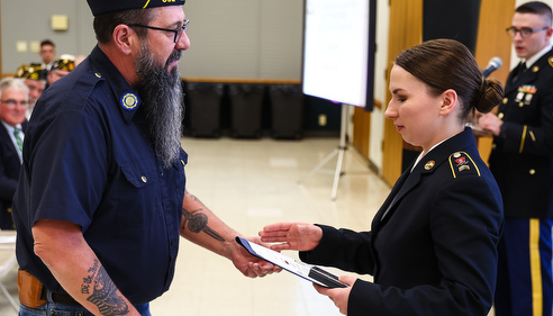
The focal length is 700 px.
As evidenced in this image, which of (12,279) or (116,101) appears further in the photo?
(12,279)

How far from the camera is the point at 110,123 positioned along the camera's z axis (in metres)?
1.58

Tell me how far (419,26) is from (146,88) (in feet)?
17.3

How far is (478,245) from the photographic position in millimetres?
1508

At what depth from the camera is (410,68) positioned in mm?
1639

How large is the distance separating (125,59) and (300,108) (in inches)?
388

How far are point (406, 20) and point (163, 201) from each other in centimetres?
589

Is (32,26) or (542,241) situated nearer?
(542,241)

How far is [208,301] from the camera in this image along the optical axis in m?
4.36

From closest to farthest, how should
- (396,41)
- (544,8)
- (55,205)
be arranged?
(55,205) → (544,8) → (396,41)

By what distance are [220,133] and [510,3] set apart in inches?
304

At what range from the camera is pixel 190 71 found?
12231 millimetres

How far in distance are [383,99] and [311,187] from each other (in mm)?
1459

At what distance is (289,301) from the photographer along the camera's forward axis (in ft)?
14.4

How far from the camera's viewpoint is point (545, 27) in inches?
134

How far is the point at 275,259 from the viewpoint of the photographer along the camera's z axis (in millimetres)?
1718

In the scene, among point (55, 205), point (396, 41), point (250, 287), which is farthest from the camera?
point (396, 41)

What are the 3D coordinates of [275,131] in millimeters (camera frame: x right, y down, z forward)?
(-13, -440, 11513)

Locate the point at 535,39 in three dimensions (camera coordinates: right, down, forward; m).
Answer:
(1.23, -0.56, 3.40)

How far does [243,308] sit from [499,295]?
1.50 metres

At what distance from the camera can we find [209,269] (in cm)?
502

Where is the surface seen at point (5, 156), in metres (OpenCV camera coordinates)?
(-1.72, -0.01, 4.38)

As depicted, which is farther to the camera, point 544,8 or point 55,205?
point 544,8
